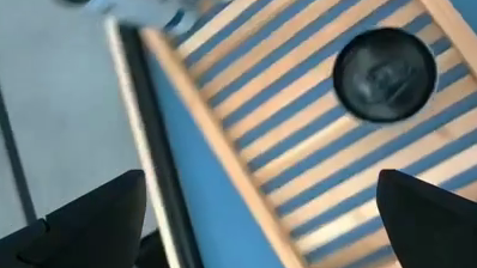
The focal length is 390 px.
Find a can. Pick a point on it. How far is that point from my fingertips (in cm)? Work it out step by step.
Where the fingertips would meet: pixel (262, 186), depth: about 11.0 cm
Can: pixel (385, 77), depth: about 21.3 cm
Ahead = object depth - fingertip depth = 21.3 - 11.0 = 10.3 cm
Right of the fingertips: about 7.7 cm
Down from the fingertips: about -4.2 cm
Total distance = sqrt(ahead^2 + right^2 + down^2) = sqrt(10.3^2 + 7.7^2 + (-4.2)^2) = 13.5 cm
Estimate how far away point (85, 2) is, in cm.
29.4
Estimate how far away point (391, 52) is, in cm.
21.2
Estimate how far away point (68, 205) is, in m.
0.082
